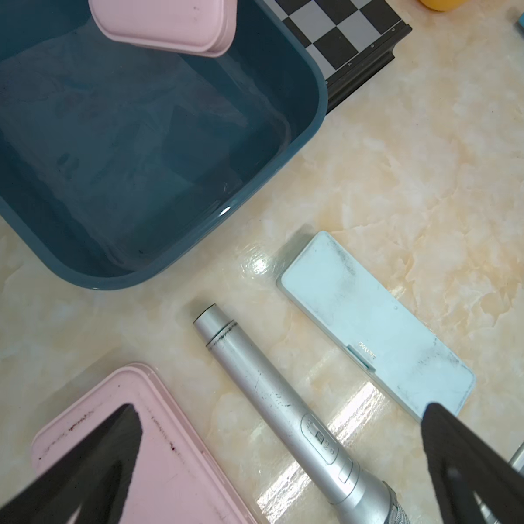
Longest side of the white case at (x=407, y=361) — how long, in mm?
192 mm

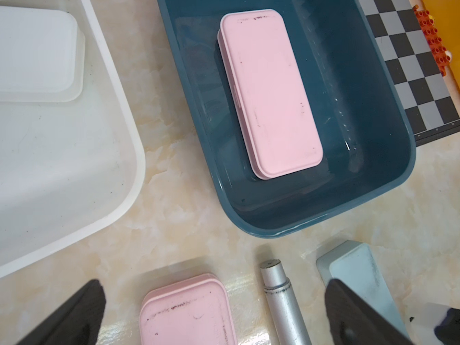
Longest side of the top pink case at (x=277, y=123) — how long, in mm?
194 mm

